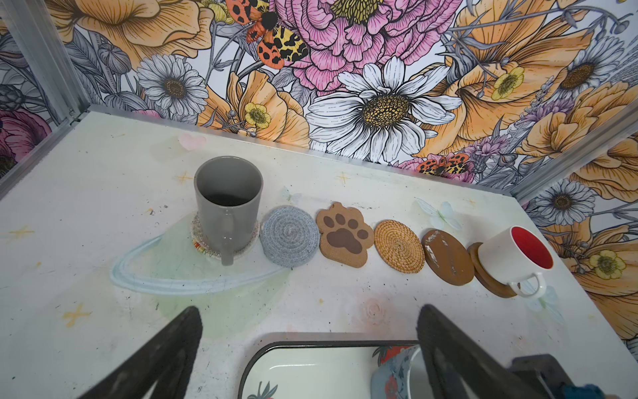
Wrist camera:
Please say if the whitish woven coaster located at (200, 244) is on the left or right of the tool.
left
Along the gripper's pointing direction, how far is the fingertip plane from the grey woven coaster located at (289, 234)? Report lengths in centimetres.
25.5 centimetres
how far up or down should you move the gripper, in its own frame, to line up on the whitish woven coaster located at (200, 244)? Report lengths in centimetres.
down by 12.7 centimetres
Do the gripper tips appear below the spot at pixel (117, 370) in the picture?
no
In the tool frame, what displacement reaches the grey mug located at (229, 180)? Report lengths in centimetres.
left by 11.2 centimetres; down by 4.1 centimetres; forward by 23.2 centimetres
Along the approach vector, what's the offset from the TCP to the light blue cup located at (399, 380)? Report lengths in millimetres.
58 millimetres
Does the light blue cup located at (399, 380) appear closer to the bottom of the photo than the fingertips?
yes
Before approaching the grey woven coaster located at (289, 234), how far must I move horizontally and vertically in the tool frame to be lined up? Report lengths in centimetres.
left by 3.4 centimetres; down by 14.7 centimetres
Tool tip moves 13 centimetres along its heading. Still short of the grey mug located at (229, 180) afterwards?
yes
